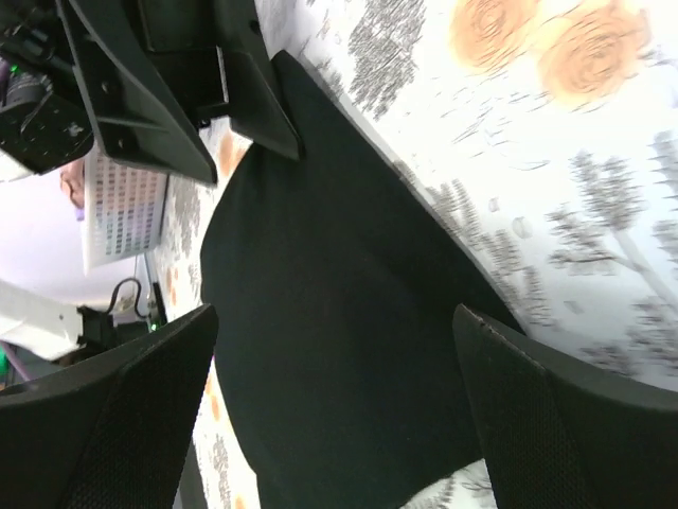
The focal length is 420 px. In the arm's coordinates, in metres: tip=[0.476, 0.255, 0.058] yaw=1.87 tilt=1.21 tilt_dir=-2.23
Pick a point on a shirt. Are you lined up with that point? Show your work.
Shirt: at (339, 309)
Where the gripper would land if lowered straight down: (417, 306)
Error right in the picture ≈ -0.050 m
Error up in the picture ≈ -0.007 m
Picture right, in the arm's axes = (cos(yaw), sin(yaw)) = (cos(1.87), sin(1.87)) = (-0.295, 0.956)
Picture up, in the arm's axes = (-sin(yaw), cos(yaw)) = (-0.956, -0.295)
Move = error right · picture right + error up · picture up = -0.050 · (-0.295, 0.956) + (-0.007) · (-0.956, -0.295) = (0.021, -0.046) m
New position = tip + move = (0.476, 0.255) + (0.021, -0.046) = (0.497, 0.209) m
Length of the move = √(0.021² + (-0.046)²) = 0.051 m
Lined up (within 0.02 m)? 0.051 ≥ 0.02, so no
